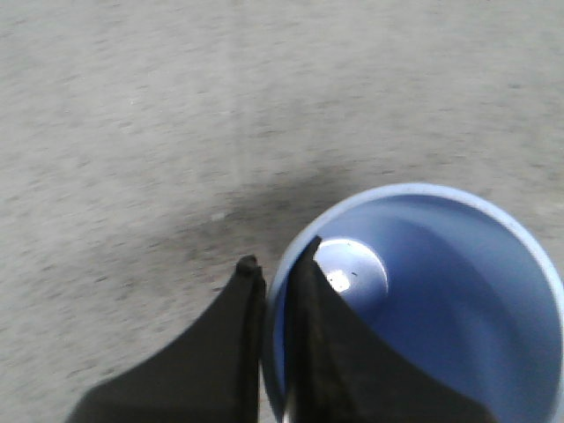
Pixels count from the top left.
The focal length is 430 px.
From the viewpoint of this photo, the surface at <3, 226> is 9.6 in away.
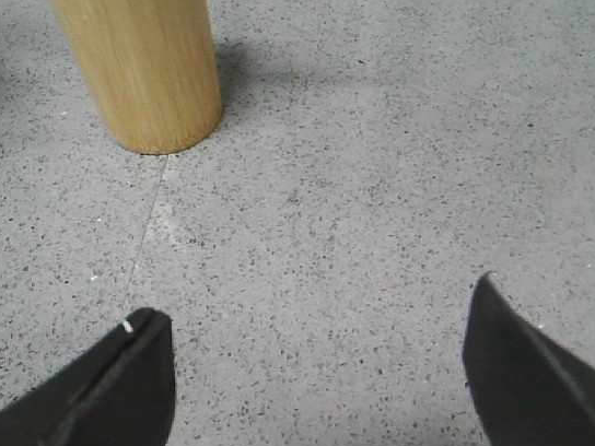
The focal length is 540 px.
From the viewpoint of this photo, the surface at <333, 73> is 15.3 in away.
